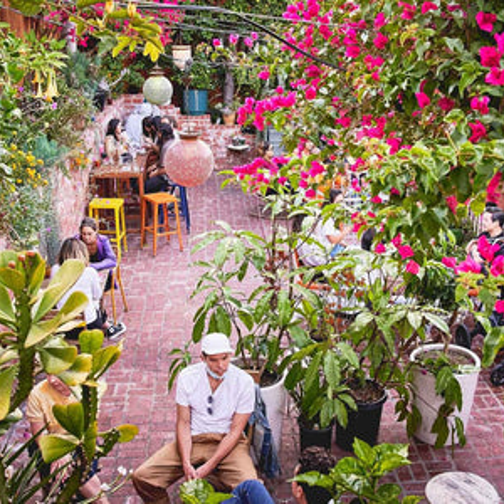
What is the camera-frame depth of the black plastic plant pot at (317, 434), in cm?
499.2
